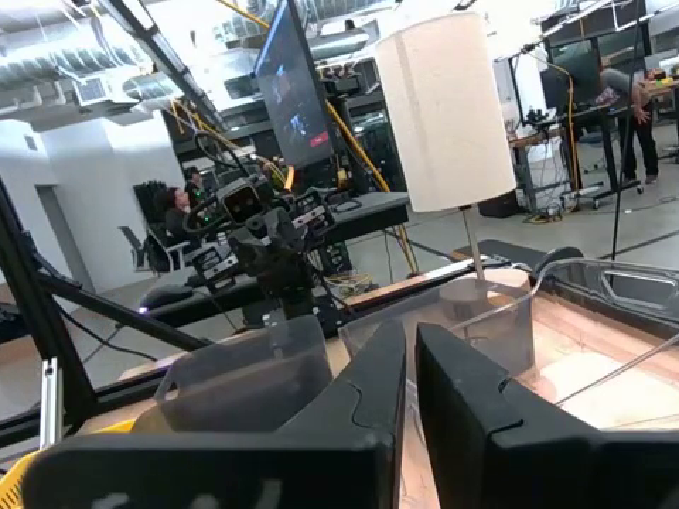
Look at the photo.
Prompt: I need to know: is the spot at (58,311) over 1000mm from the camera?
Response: No.

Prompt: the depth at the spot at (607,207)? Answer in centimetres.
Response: 383.1cm.

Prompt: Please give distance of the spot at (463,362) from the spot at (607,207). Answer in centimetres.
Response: 443.4cm.

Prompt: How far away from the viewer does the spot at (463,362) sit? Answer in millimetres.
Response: 80mm.

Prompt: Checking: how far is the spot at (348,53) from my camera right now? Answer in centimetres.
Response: 501.2cm.

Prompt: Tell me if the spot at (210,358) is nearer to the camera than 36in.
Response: Yes.

